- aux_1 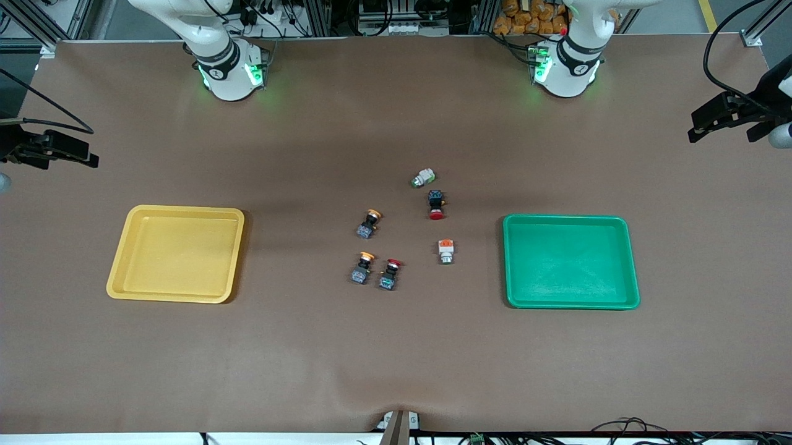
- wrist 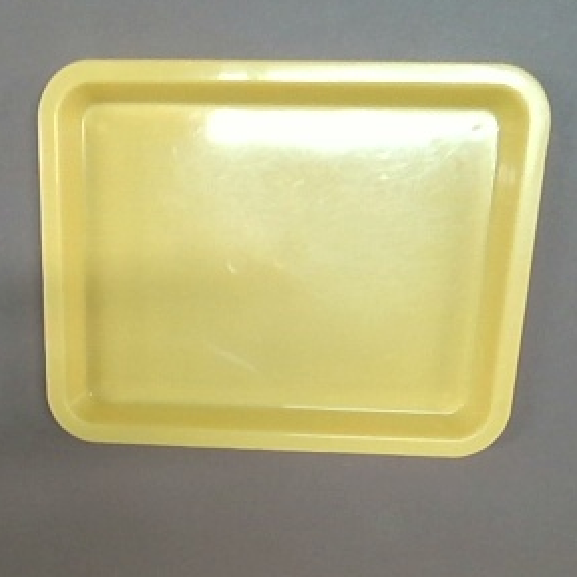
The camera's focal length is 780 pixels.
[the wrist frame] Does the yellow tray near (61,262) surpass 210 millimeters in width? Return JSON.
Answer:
{"value": true}
